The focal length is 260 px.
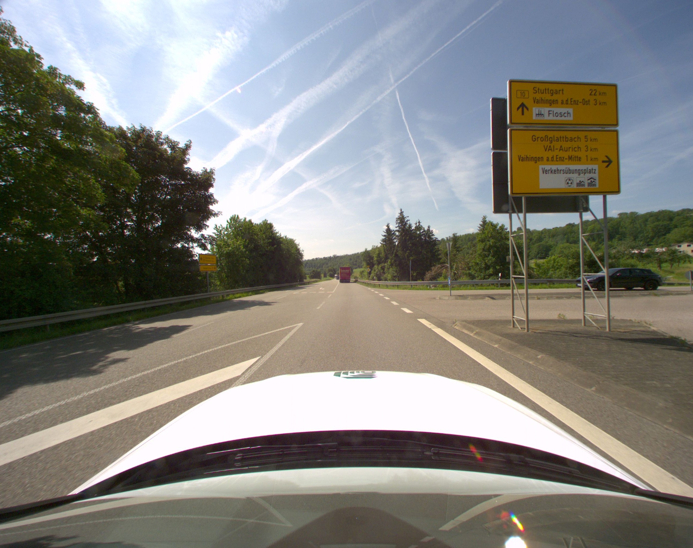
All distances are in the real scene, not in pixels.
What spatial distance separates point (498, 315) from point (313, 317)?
6.48 metres

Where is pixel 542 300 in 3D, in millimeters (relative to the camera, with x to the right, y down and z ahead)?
(9955, 1421, 13544)

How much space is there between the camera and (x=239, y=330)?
23.8ft

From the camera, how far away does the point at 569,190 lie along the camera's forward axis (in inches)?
235

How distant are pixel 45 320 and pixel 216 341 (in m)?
6.68

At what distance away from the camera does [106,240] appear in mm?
12465

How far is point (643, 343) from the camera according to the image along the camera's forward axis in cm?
483

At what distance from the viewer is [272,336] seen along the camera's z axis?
6487mm

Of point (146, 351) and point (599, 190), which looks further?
point (599, 190)

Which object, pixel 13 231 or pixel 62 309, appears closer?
pixel 13 231

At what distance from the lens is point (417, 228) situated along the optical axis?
4894 centimetres

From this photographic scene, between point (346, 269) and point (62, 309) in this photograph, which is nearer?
point (62, 309)

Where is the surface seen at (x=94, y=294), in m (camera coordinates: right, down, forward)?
(-12.37, 1.04, 12.50)

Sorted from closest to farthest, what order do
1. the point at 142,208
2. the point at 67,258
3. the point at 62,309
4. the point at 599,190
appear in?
the point at 599,190 → the point at 62,309 → the point at 67,258 → the point at 142,208

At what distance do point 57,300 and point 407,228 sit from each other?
45.0 metres

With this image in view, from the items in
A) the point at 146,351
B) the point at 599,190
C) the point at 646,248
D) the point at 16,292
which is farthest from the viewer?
the point at 646,248

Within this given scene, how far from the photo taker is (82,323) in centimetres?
924

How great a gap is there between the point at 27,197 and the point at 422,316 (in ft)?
44.6

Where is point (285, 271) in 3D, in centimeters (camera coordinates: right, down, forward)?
(-1230, -23, 4837)

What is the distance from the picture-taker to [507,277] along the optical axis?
87.3 feet

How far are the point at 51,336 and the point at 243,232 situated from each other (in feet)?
93.2

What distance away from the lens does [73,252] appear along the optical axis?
11.2m

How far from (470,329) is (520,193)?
132 inches
